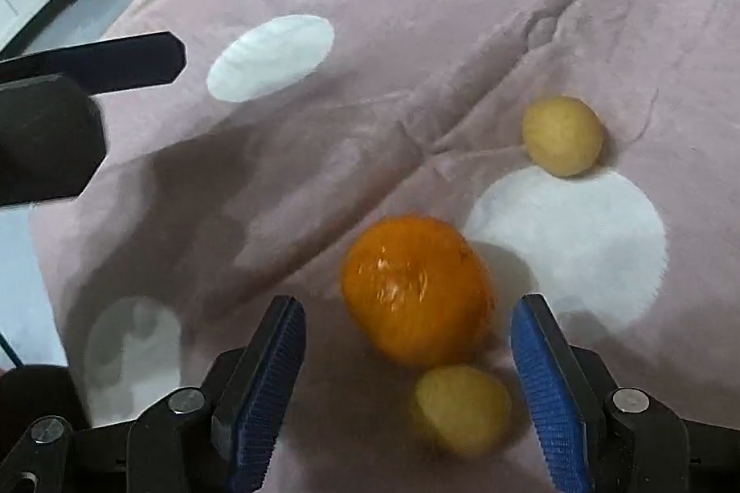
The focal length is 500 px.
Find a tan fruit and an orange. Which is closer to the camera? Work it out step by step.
Tan fruit: at (563, 134), depth ≈ 15.8 cm
Orange: at (415, 287), depth ≈ 11.8 cm
Compare the depths: 11.8 < 15.8
Answer: orange
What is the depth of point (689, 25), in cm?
18.5
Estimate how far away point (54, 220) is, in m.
0.230
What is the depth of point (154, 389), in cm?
15.5
